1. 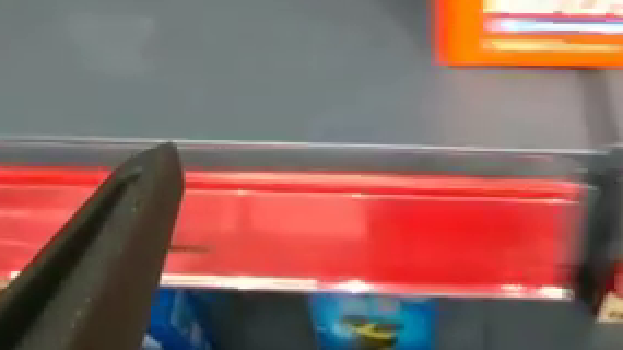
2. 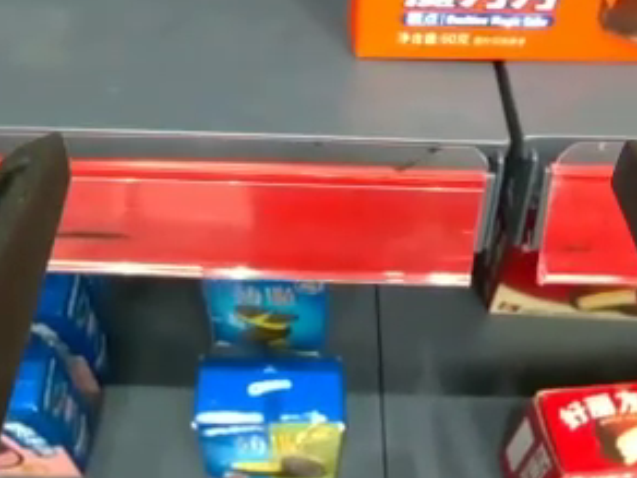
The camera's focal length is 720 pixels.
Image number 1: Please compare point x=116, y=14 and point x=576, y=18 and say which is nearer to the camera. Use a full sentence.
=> Depth-wise, of point x=116, y=14 and point x=576, y=18, the nearer is point x=576, y=18.
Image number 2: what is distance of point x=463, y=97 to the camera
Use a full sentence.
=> In camera coordinates, point x=463, y=97 has a depth of 23.6 cm.
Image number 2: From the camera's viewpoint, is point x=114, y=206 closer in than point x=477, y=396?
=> Yes
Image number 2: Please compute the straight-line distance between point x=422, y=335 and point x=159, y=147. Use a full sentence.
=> Point x=422, y=335 and point x=159, y=147 sit about 45.8 cm from each other.
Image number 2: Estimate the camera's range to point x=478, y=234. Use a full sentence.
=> From where the picture was taken, point x=478, y=234 is about 23.4 cm away.
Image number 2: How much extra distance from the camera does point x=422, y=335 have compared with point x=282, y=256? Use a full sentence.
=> Depth-wise, point x=422, y=335 exceeds point x=282, y=256 by 40.8 cm.
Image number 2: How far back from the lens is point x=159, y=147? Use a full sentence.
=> Looking through the camera, point x=159, y=147 is about 22.7 cm away.
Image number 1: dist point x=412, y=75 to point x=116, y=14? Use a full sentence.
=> The distance separating point x=412, y=75 and point x=116, y=14 is roughly 11.7 cm.
